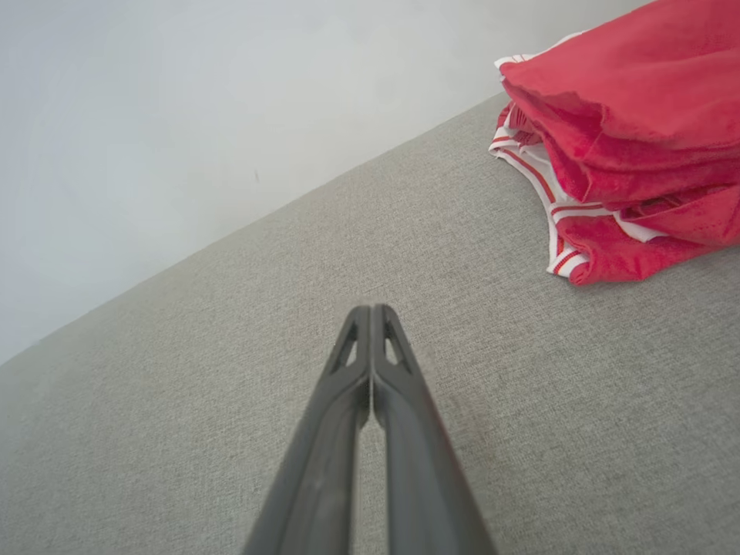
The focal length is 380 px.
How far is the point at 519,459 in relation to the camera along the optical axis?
0.14 metres

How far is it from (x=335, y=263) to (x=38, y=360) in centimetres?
41.2

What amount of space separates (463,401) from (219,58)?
0.57 m

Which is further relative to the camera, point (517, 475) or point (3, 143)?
point (3, 143)

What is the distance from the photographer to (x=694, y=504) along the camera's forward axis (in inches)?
4.42

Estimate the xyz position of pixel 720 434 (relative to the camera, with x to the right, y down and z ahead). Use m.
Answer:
(0.125, 0.055, 0.121)

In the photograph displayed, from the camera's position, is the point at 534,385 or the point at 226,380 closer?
the point at 534,385

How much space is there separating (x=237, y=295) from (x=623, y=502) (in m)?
0.30

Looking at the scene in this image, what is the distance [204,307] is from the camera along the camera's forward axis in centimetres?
33.8

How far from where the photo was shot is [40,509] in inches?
9.65

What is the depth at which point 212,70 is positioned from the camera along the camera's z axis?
543 mm

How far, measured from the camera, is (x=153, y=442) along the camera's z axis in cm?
24.1

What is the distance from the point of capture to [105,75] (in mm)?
532

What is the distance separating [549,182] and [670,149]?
0.09 metres

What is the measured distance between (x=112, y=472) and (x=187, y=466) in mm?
68

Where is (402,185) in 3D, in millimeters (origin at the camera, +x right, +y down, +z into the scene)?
(29, -81, 340)

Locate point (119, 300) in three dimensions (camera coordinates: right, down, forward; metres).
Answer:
(-0.305, 0.028, 0.466)

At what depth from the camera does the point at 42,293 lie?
27.47 inches

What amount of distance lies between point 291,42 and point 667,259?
53.8 centimetres

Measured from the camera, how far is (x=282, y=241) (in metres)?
0.37

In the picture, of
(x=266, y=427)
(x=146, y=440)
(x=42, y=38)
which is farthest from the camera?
(x=42, y=38)

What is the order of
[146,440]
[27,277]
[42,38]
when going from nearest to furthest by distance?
1. [146,440]
2. [42,38]
3. [27,277]

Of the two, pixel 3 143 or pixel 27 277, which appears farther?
pixel 27 277
